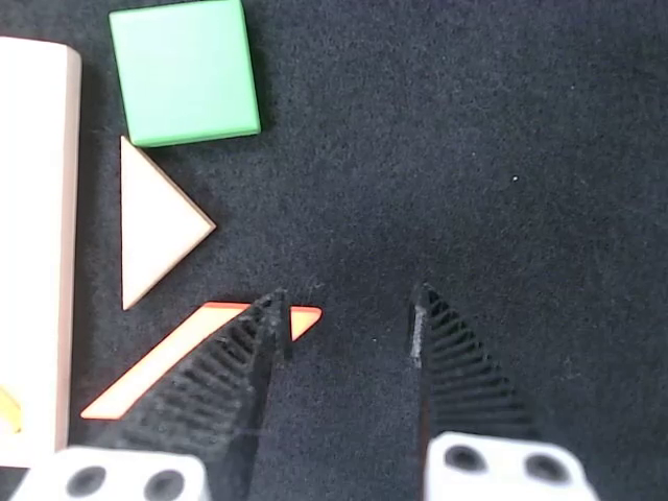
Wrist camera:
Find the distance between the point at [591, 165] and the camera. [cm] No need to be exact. Approximately 15 cm
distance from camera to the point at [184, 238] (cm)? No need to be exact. Approximately 14 cm
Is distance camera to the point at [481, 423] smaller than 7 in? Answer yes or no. Yes
